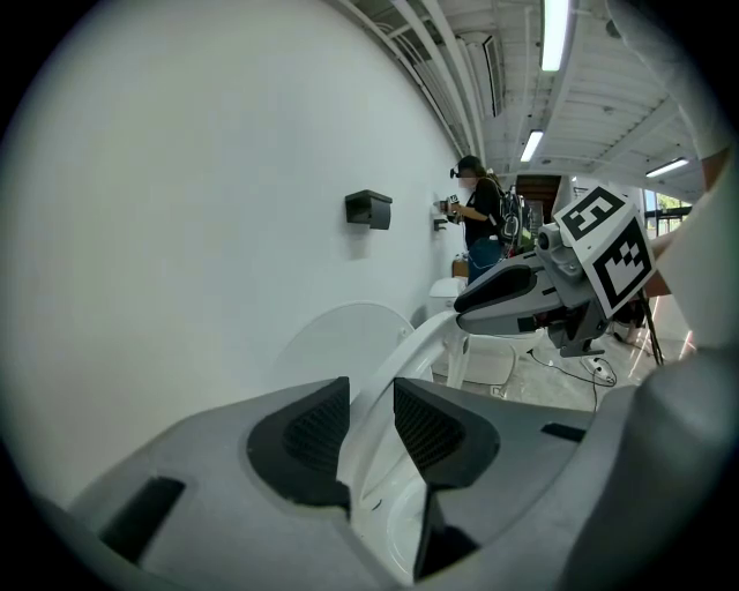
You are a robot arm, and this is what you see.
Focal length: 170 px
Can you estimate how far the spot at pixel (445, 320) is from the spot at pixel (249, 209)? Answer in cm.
46.5
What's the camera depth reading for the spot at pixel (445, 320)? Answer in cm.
14.4
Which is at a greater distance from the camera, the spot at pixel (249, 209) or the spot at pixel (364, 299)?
spot at pixel (364, 299)
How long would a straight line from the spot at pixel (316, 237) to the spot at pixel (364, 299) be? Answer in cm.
33.3
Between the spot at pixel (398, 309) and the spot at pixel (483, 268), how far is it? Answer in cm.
81.4
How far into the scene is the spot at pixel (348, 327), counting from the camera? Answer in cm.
24.9
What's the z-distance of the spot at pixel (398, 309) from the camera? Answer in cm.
101.2
